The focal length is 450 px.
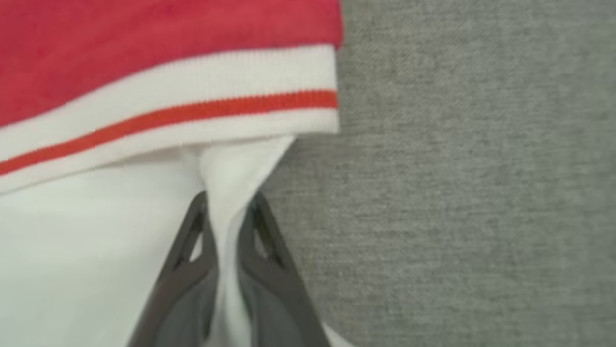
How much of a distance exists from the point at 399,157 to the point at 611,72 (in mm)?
58

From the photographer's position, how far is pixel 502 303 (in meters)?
0.110

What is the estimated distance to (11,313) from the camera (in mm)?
100

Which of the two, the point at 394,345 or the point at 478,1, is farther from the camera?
the point at 478,1

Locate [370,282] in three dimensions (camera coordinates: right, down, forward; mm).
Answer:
(14, 25, 108)

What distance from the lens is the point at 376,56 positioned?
0.123 meters

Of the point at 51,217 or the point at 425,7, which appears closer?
the point at 51,217

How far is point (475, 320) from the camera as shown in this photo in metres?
0.108

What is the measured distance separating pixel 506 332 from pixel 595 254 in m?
0.027

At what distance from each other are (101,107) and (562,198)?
111 millimetres

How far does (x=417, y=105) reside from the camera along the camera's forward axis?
0.120 m

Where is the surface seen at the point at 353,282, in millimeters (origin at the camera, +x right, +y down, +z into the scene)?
(10, 25, 108)

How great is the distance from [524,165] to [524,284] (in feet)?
0.091

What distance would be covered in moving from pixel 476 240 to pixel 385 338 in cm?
3.1

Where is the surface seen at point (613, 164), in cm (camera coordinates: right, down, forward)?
(7.1, -0.2, 12.1)

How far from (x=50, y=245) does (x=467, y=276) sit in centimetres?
10.0

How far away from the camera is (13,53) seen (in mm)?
109

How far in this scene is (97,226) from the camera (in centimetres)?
10.2

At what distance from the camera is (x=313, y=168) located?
0.113m

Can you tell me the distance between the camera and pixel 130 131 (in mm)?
100
